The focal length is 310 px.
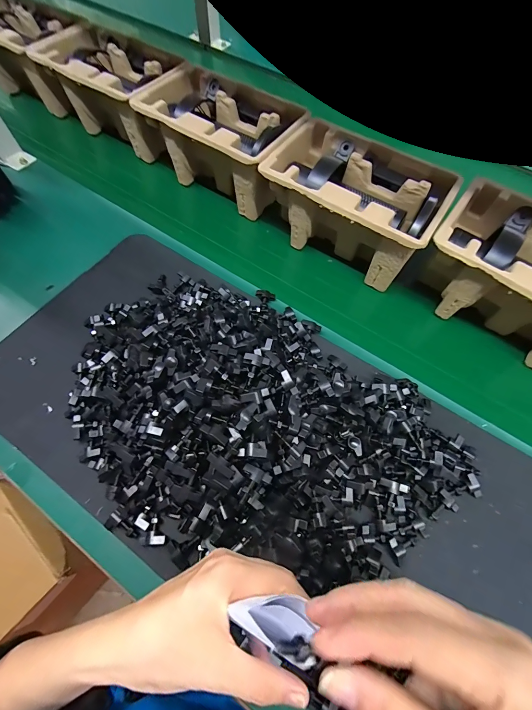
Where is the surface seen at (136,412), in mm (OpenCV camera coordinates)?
(-127, 56, 306)

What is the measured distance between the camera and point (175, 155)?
0.481m

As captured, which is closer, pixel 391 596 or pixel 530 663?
pixel 530 663

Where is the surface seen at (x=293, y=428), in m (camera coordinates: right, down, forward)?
(0.025, 0.067, 0.287)

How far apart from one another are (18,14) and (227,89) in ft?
1.544

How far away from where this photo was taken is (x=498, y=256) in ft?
1.161

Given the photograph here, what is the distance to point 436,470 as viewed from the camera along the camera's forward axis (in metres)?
0.308

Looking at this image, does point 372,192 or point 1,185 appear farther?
point 1,185

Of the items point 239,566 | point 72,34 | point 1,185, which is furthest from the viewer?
point 72,34

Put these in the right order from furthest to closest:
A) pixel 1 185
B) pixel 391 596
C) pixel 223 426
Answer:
1. pixel 1 185
2. pixel 223 426
3. pixel 391 596

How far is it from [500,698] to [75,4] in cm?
253.2

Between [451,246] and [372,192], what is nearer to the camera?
[451,246]

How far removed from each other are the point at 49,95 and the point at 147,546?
760 mm

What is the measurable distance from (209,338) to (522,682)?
11.74 inches

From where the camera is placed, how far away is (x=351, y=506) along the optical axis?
1.002 feet

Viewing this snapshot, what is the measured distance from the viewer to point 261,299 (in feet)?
1.354

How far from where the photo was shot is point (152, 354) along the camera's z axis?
0.315 m

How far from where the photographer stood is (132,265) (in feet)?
1.424

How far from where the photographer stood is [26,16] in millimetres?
573

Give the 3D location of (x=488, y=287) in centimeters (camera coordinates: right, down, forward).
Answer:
(25.0, -7.5, 35.1)

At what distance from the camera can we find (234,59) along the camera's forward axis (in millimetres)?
769

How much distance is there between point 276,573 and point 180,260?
1.243 feet

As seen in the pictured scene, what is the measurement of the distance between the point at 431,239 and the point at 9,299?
0.554m
